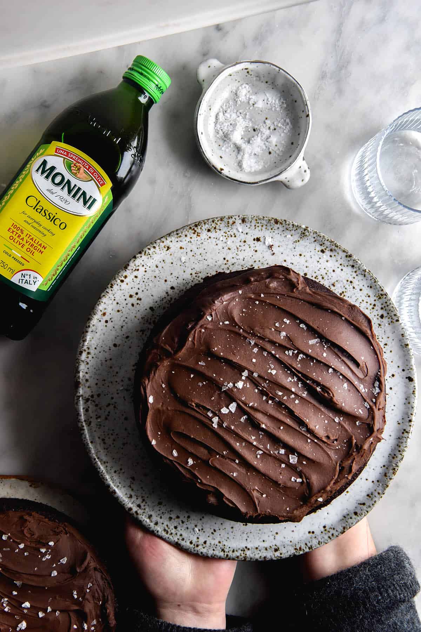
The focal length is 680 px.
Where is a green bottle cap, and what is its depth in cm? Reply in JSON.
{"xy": [148, 76], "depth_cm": 51.7}
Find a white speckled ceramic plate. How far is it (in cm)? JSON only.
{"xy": [132, 332], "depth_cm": 54.5}
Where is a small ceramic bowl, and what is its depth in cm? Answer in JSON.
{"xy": [239, 131], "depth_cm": 58.5}
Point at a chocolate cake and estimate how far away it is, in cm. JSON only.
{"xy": [263, 392], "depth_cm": 48.0}
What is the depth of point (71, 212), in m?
0.509
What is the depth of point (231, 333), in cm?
48.0
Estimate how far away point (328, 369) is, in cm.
48.5
